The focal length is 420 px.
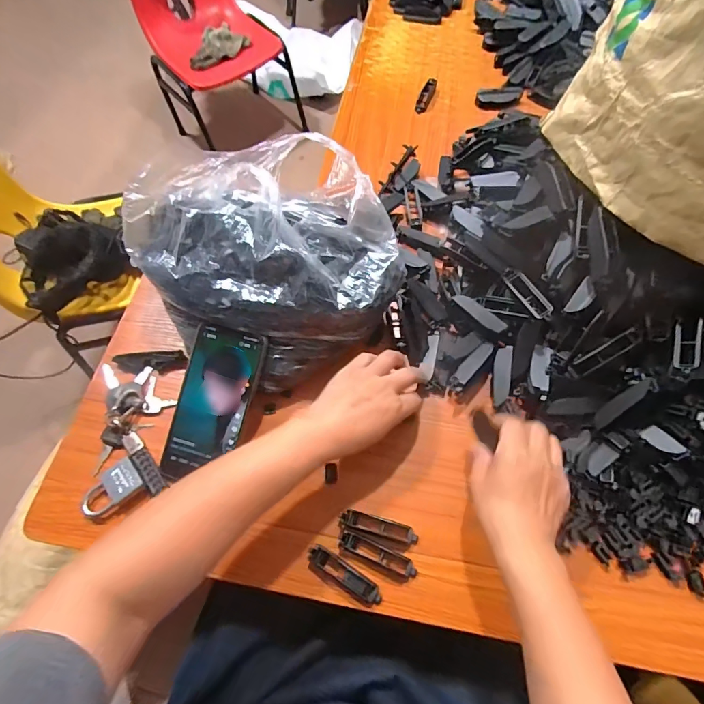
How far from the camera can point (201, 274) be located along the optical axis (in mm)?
428

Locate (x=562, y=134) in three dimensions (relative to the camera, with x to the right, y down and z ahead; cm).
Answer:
(21.6, -22.3, 42.9)

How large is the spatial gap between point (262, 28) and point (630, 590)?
1.775 metres

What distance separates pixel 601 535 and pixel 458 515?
133 millimetres

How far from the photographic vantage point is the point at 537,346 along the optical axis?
44.5 cm

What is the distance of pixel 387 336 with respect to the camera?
50.6 centimetres

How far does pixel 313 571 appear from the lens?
15.73 inches

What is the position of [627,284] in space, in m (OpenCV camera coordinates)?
(0.267, -0.066, 0.404)

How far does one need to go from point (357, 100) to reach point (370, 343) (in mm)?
481

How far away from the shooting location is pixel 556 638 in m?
0.284

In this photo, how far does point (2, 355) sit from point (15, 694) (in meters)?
1.296

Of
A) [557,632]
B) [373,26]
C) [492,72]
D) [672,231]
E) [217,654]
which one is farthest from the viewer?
[373,26]

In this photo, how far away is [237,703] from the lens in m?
0.401

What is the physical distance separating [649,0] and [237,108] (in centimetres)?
179.9

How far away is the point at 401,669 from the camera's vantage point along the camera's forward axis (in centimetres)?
44.2

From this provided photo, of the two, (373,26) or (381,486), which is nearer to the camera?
(381,486)

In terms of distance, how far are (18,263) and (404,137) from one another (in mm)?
863

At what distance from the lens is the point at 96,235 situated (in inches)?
34.16

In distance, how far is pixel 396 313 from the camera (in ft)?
1.707

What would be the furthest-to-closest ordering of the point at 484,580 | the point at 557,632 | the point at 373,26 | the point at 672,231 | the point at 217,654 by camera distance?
the point at 373,26
the point at 217,654
the point at 484,580
the point at 672,231
the point at 557,632

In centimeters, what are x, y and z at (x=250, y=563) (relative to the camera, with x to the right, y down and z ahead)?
(-9.8, 20.4, 40.3)

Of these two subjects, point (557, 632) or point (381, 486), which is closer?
point (557, 632)

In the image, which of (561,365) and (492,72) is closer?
(561,365)
